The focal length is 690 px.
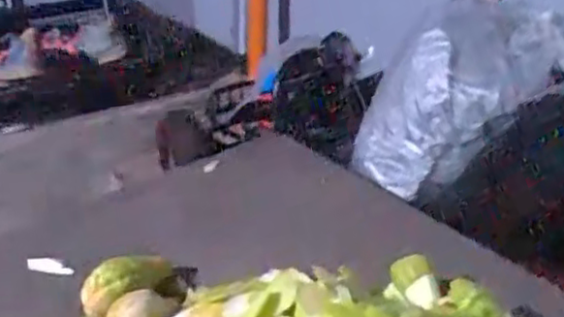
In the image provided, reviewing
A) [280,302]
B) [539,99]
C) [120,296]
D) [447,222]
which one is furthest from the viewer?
[447,222]

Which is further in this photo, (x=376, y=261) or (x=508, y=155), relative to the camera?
(x=376, y=261)

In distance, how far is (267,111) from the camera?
170.5 cm

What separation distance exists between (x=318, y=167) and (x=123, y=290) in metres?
0.487

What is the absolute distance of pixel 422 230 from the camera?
3.874 ft

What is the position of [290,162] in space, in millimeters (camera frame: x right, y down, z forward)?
(15, 6, 1229)

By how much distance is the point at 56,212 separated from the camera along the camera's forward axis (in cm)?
122.0

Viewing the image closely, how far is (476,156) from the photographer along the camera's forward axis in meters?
1.105

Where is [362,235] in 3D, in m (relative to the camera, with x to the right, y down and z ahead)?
(0.142, 0.134, 1.221)

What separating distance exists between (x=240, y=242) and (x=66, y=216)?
32.1 cm

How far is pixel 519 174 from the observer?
1121 mm

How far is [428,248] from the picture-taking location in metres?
1.168

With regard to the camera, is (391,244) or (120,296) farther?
(391,244)

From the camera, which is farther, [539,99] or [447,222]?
[447,222]

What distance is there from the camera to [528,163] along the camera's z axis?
111.2cm

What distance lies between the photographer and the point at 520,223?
3.783ft

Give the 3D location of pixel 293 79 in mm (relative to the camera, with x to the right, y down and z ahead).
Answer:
(26, -180, 1567)

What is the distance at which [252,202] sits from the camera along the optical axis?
1235 mm

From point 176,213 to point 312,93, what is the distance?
50.2 centimetres

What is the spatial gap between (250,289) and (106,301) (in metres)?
0.205

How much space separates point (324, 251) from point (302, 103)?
0.501 m

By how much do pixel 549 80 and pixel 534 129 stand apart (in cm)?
8.0

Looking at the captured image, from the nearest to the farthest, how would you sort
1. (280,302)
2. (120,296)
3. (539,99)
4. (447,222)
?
(280,302) < (120,296) < (539,99) < (447,222)
